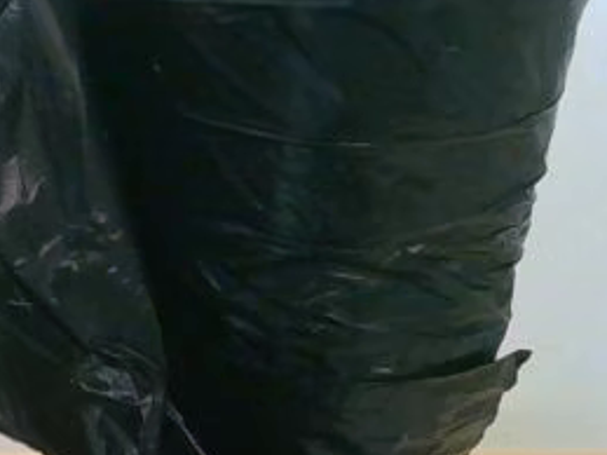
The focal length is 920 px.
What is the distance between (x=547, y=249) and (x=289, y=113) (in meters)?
0.327

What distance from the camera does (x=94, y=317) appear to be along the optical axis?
0.078m

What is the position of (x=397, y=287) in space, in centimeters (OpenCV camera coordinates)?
(0.8, 0.6, 8.6)

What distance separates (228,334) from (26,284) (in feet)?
0.064

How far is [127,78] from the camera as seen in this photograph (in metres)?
0.079

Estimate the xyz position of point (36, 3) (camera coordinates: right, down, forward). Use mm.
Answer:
(-23, -19, 78)

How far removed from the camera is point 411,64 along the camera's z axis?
7.7 cm

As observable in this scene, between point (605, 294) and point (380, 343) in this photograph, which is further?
point (605, 294)

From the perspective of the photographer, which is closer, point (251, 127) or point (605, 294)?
point (251, 127)

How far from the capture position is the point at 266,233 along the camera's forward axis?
8.2cm

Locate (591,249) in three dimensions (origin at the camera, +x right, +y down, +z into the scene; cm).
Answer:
(11.5, 1.0, 38.9)

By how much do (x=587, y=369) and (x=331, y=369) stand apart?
349 millimetres

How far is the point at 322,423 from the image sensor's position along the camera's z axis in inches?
3.55

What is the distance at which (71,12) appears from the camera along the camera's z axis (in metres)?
0.079

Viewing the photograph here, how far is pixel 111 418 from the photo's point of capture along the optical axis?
7.9cm

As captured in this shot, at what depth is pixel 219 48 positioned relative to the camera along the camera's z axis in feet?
0.249

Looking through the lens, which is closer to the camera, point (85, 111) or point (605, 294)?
point (85, 111)

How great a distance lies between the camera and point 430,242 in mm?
86
